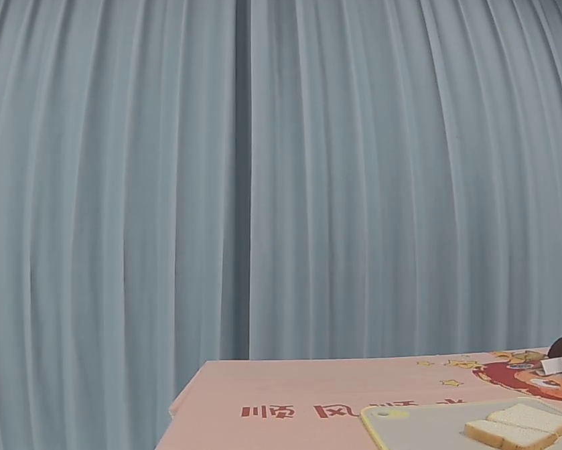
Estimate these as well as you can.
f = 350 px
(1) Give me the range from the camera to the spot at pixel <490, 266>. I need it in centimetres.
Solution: Maybe 133.3 cm.
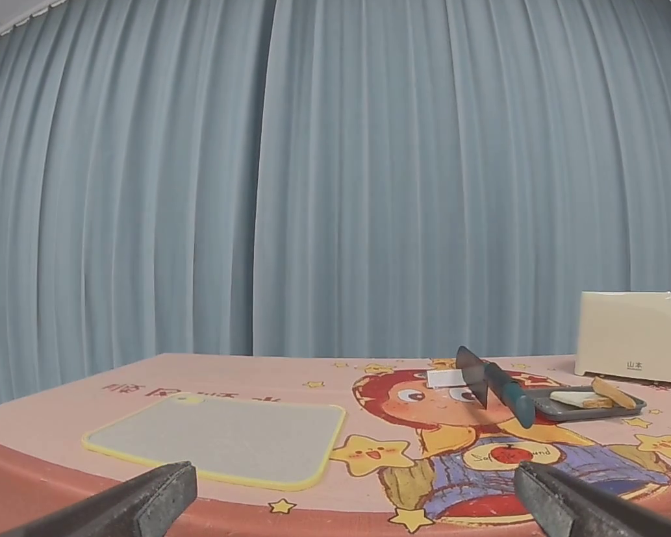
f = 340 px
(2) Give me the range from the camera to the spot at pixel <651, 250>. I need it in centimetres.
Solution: Maybe 119.5 cm.
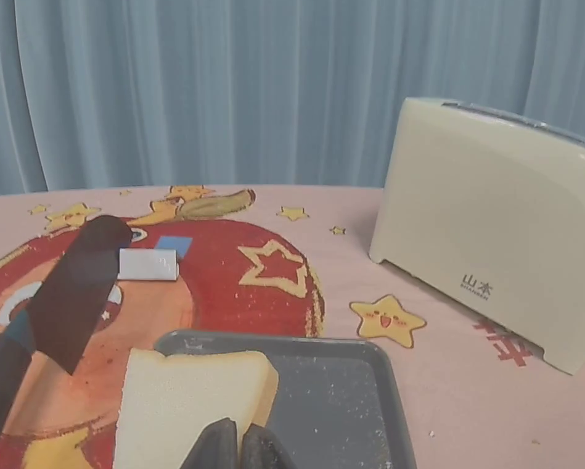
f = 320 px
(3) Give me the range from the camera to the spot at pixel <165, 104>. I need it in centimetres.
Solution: Maybe 86.5 cm.
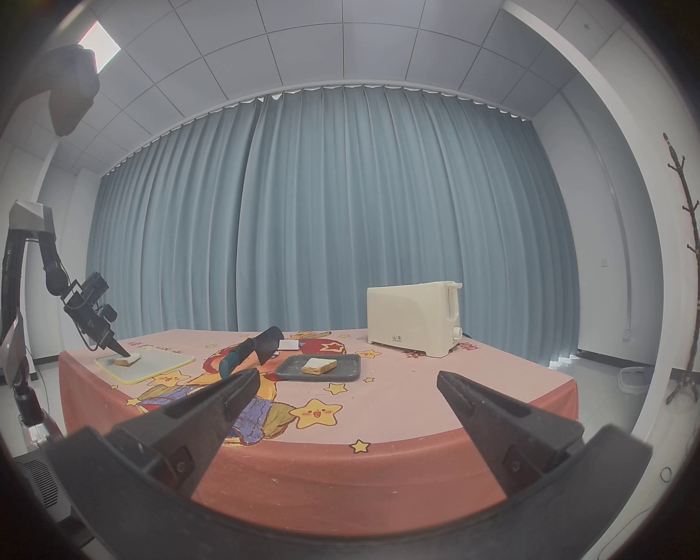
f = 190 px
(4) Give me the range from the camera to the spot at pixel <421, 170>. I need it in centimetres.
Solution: Maybe 128.7 cm.
